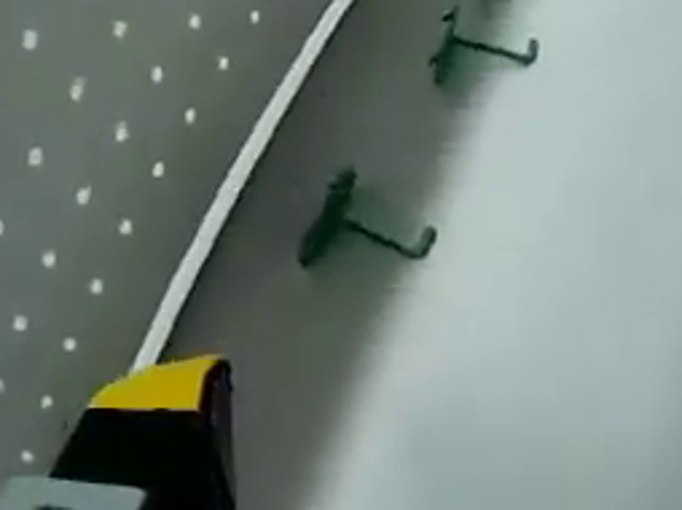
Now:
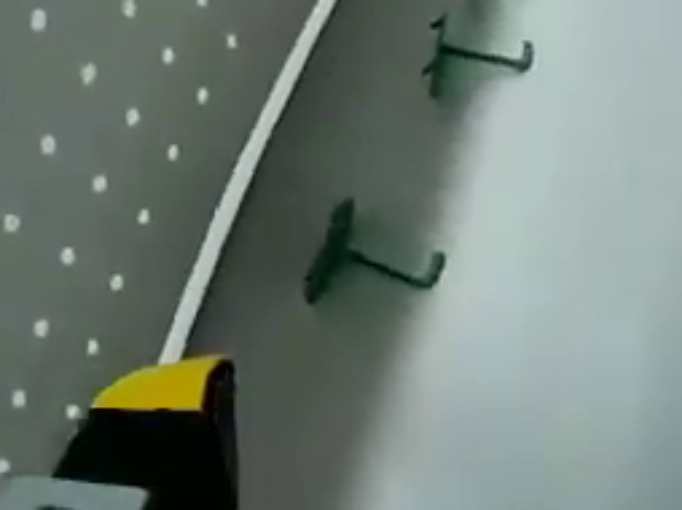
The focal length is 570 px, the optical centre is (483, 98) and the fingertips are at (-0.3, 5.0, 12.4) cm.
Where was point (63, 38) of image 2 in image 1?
[53, 58]
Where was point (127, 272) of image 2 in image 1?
[107, 277]
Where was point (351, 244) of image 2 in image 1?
[348, 213]
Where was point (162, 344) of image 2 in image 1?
[144, 335]
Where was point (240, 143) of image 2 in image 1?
[229, 160]
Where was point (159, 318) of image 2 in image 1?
[140, 318]
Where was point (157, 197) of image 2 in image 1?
[140, 210]
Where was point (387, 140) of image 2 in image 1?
[391, 121]
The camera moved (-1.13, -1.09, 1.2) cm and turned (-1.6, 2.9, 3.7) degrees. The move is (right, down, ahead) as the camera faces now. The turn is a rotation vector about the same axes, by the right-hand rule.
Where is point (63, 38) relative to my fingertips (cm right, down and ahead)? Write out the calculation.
Match in image 1: (53, 58)
Lens distortion: too large to triangulate
Depth ≈ 13.0 cm
Right of the camera ≈ -12.1 cm
Down from the camera ≈ -1.7 cm
Offset = (right, down, depth) - fingertips = (-12.1, -1.7, 13.0) - (-0.3, 5.0, 12.4) = (-11.8, -6.7, 0.6) cm
Would the fingertips close on that exact spot? no
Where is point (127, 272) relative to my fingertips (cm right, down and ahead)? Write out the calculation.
Match in image 1: (107, 277)
Lens distortion: too large to triangulate
Depth ≈ 16.3 cm
Right of the camera ≈ -12.4 cm
Down from the camera ≈ 6.1 cm
Offset = (right, down, depth) - fingertips = (-12.4, 6.1, 16.3) - (-0.3, 5.0, 12.4) = (-12.1, 1.1, 3.9) cm
Would the fingertips close on that exact spot? no
